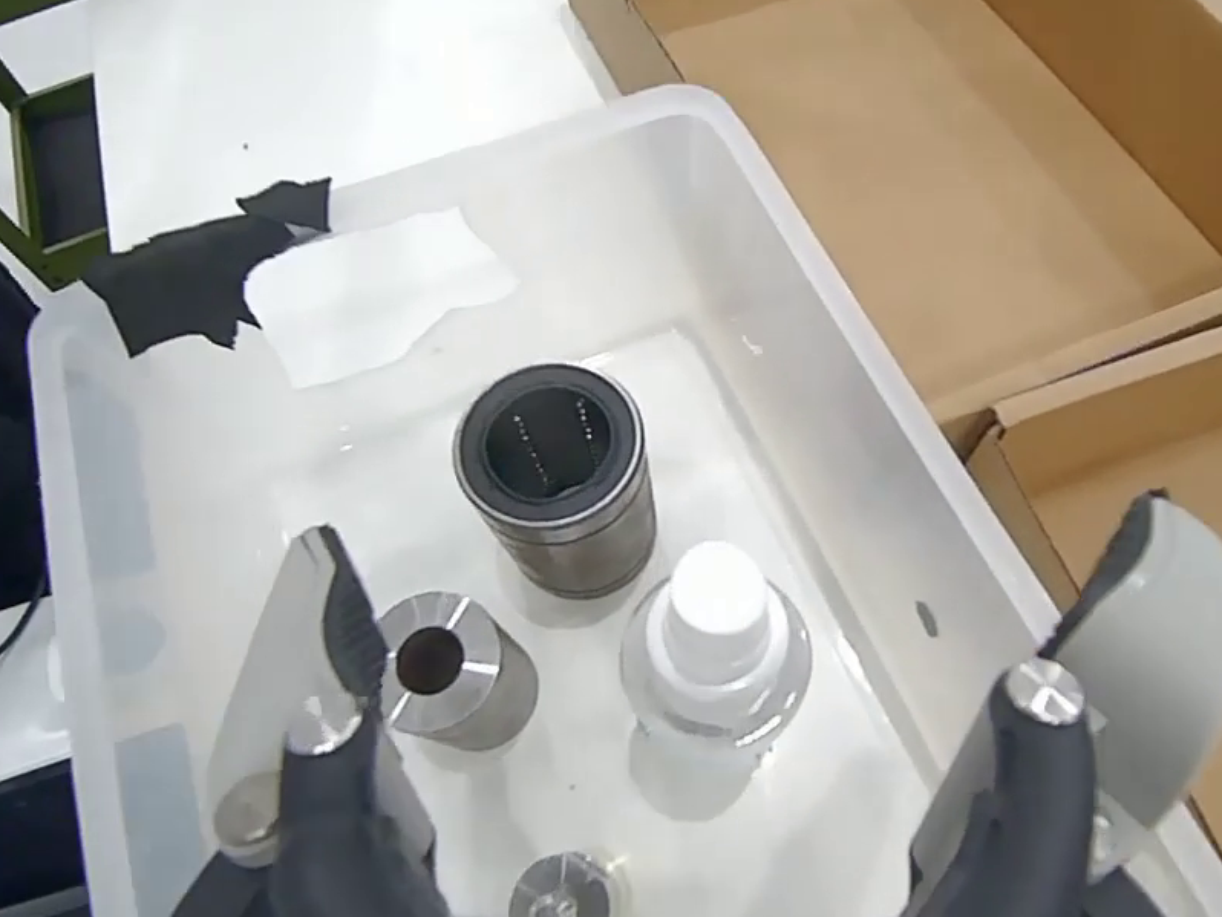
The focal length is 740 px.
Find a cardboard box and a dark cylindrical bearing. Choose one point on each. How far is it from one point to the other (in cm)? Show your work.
Cardboard box: pixel (1061, 78), depth ≈ 34.1 cm
Dark cylindrical bearing: pixel (550, 460), depth ≈ 23.7 cm
Offset across the image ≈ 29.6 cm
Depth offset = 34.1 - 23.7 = 10.4 cm
Distance = √(offset across the image² + depth offset²) = √(29.6² + 10.4²) = 31.4 cm
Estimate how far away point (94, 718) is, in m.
0.14
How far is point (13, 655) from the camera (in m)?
0.48
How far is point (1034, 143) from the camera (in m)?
0.33
